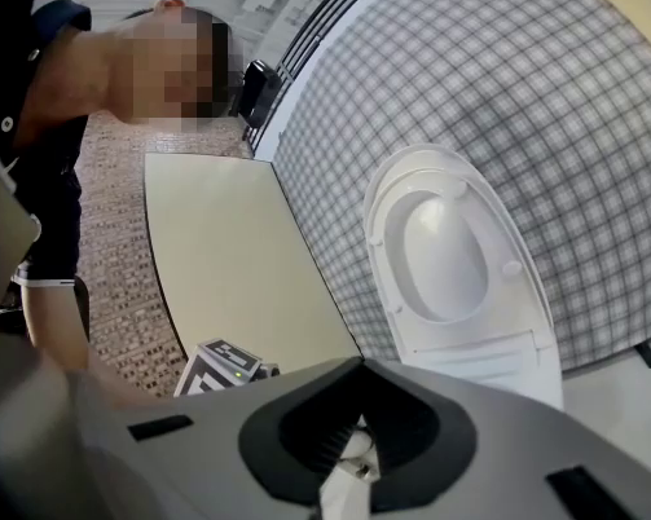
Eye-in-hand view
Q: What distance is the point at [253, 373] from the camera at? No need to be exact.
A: 0.17 metres
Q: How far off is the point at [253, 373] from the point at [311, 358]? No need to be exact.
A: 0.94 metres
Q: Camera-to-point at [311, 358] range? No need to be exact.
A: 1.01 metres
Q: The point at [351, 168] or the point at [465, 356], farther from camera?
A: the point at [351, 168]
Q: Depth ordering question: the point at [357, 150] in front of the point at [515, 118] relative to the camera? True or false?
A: false
